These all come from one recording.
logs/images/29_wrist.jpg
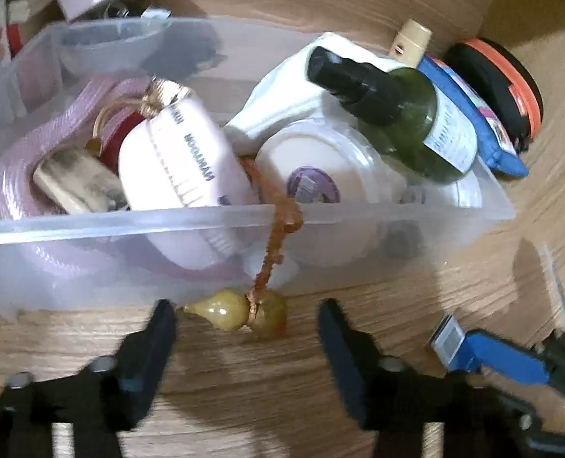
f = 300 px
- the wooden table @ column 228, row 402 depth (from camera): 11.2 centimeters
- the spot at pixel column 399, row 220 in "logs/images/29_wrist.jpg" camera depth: 9.7 centimeters
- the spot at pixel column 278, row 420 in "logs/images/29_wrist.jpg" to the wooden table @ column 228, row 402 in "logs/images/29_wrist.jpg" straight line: 2.3 centimeters
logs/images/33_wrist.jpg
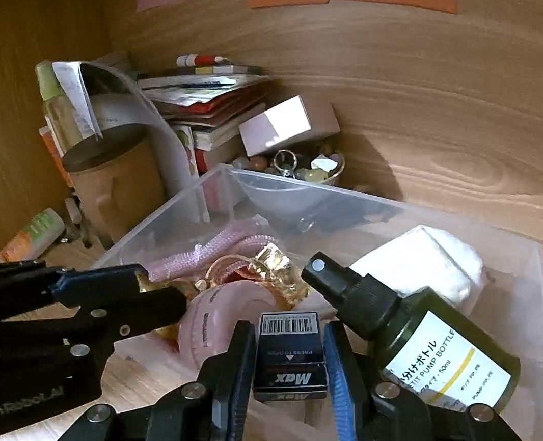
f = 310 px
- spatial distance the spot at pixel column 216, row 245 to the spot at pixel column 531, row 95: 30.0 centimeters
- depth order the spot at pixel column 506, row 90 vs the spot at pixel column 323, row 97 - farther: the spot at pixel column 323, row 97
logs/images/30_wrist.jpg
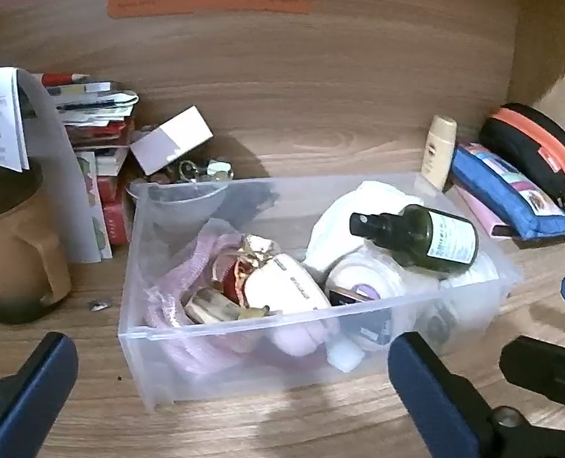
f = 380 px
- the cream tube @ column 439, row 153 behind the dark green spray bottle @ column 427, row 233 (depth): 22.0 centimeters
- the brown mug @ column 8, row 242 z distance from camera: 21.0 centimeters
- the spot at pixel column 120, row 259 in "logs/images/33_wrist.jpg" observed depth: 18.6 centimeters
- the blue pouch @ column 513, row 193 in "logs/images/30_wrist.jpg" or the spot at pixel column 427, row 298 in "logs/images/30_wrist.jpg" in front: the spot at pixel column 427, row 298 in "logs/images/30_wrist.jpg"
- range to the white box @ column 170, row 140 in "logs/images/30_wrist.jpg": 33.2 centimeters
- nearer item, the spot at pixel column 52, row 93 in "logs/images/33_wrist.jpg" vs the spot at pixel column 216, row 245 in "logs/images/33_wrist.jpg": the spot at pixel column 216, row 245 in "logs/images/33_wrist.jpg"
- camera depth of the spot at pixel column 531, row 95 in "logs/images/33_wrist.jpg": 19.3 centimeters
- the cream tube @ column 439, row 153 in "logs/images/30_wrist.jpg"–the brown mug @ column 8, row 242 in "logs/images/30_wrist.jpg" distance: 45.9 centimeters
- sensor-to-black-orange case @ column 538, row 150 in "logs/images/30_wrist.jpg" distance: 36.9 centimeters
